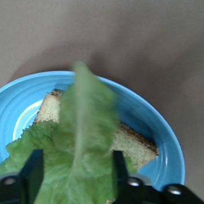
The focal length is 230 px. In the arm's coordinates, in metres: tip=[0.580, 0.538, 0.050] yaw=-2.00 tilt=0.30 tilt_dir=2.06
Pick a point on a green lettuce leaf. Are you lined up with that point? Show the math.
Green lettuce leaf: pixel (80, 138)
Where the gripper would land: (79, 162)
Error right in the image ≈ 0.003 m
Error up in the image ≈ 0.024 m
Image right, in the arm's axes = (cos(yaw), sin(yaw)) = (cos(-2.00), sin(-2.00)) = (-0.416, -0.909)
Image up, in the arm's axes = (-sin(yaw), cos(yaw)) = (0.909, -0.416)
Move = error right × image right + error up × image up = 0.003 × (-0.416, -0.909) + 0.024 × (0.909, -0.416) = (0.021, -0.013) m
Goal = tip + move = (0.580, 0.538) + (0.021, -0.013) = (0.601, 0.525) m
Length of the move = √(0.021² + (-0.013)²) = 0.025 m
Lined up (within 0.02 m)? 0.025 ≥ 0.02, so no
